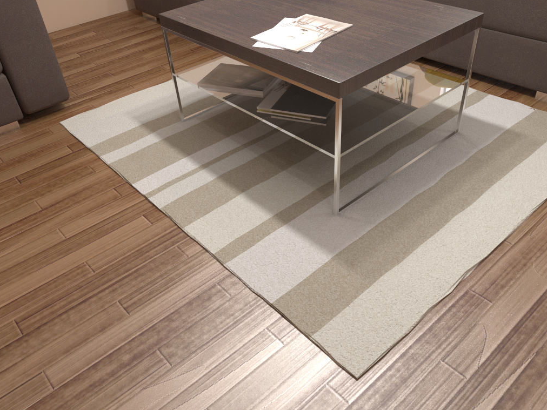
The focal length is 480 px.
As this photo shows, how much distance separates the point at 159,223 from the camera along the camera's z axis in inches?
75.0

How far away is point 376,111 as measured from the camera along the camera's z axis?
6.39ft

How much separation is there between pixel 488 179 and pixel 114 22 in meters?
3.24

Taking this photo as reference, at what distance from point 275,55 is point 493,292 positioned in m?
1.09

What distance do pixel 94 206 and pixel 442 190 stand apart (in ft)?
4.73

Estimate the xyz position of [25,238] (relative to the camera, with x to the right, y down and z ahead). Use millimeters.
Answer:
(-976, 132, 1883)

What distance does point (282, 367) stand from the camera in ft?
4.50

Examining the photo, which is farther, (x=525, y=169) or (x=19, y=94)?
(x=19, y=94)

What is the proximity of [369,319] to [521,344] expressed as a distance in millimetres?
432

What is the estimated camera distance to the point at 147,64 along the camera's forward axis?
3189 mm

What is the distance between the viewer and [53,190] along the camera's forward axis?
2122 mm

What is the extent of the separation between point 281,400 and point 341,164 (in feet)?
3.71

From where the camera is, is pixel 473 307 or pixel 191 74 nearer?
pixel 473 307

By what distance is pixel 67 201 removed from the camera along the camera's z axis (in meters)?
2.06

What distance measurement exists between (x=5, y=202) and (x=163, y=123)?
2.76ft

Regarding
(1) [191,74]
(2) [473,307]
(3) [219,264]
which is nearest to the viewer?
(2) [473,307]

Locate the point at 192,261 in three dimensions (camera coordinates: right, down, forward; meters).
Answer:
(-0.29, 0.20, 1.73)

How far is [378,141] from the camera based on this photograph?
2.26m

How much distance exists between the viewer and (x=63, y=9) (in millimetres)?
3807

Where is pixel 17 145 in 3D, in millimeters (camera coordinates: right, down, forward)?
(-1312, -308, 2458)

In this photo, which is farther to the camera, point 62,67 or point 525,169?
point 62,67

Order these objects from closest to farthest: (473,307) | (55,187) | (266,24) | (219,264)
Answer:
(473,307) → (219,264) → (266,24) → (55,187)

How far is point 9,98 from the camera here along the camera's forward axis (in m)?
2.48
